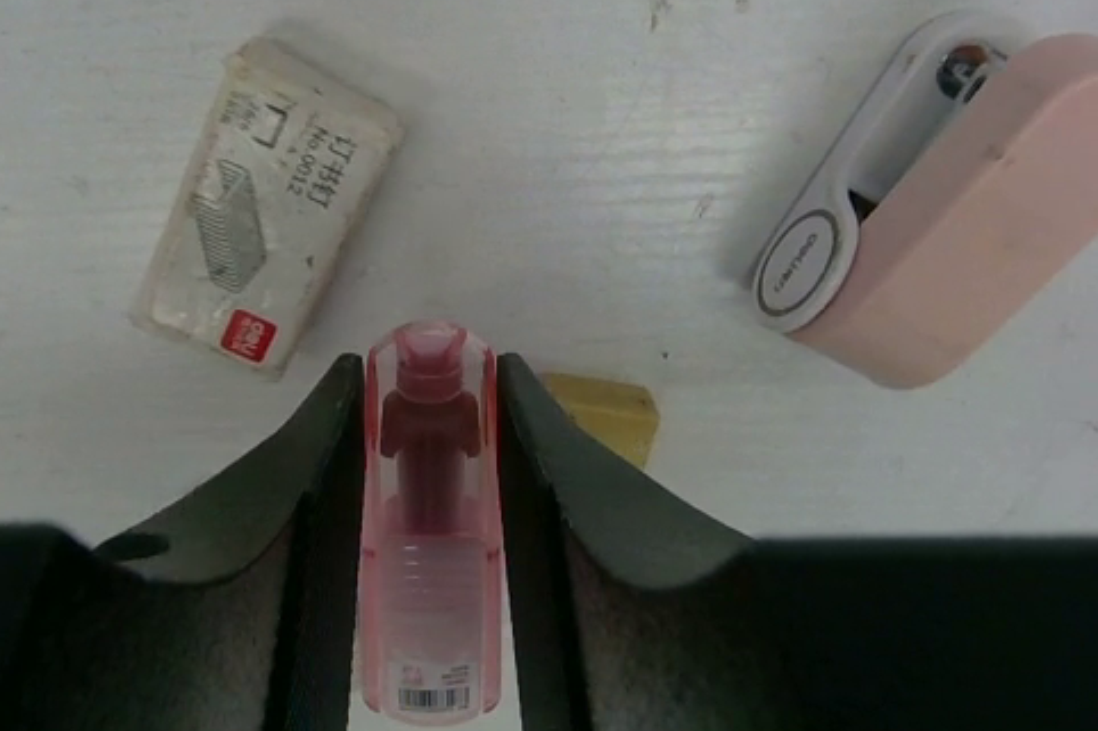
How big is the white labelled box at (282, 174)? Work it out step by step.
Physical size: about 5.4 cm
Endpoints: (209, 348), (327, 71)
Size in the image = sqrt((327 - 209)^2 + (348 - 71)^2) = 301 px
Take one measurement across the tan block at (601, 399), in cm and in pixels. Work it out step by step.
Physical size: about 2.2 cm
Endpoints: (563, 372), (655, 439)
Size in the image = sqrt((655 - 563)^2 + (439 - 372)^2) = 114 px
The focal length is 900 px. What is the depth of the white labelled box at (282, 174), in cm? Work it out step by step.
Depth = focal length * physical size / size in the image = 900 * 5.4 / 301 = 16.1 cm
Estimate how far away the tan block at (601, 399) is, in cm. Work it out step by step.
Depth = focal length * physical size / size in the image = 900 * 2.2 / 114 = 17.4 cm
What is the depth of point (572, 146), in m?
0.17
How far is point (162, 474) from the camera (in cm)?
19.0
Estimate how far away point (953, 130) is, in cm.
13.7
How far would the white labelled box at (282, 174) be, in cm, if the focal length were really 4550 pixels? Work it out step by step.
Depth = focal length * physical size / size in the image = 4550 * 5.4 / 301 = 81.6 cm
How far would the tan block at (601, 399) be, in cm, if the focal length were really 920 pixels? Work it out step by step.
Depth = focal length * physical size / size in the image = 920 * 2.2 / 114 = 17.8 cm
